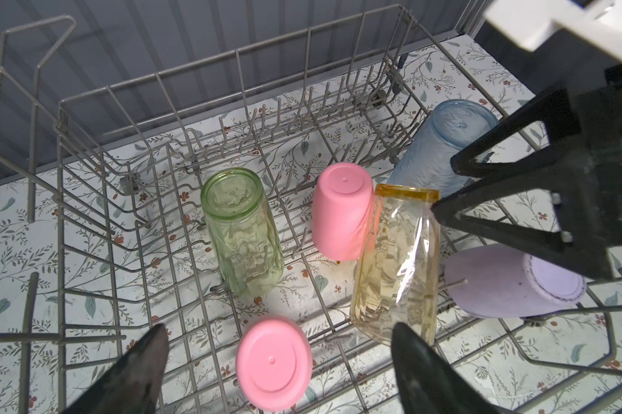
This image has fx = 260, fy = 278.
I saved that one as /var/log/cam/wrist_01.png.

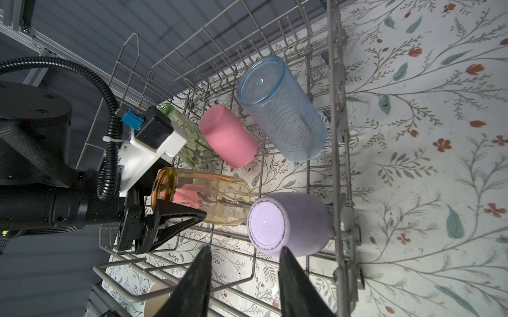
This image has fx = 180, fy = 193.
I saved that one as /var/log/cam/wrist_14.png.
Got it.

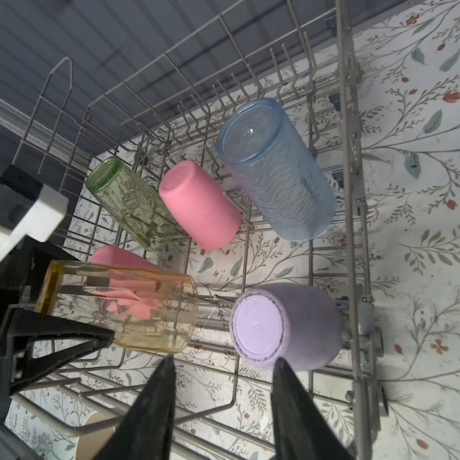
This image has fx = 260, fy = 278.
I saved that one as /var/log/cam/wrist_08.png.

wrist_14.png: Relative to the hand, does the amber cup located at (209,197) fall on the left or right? Left for the amber cup located at (209,197).
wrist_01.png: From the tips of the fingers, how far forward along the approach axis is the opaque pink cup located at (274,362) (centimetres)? That'd be 6.8 cm.
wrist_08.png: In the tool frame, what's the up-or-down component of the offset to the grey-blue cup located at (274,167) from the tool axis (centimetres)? Moving 3.0 cm up aligns it.
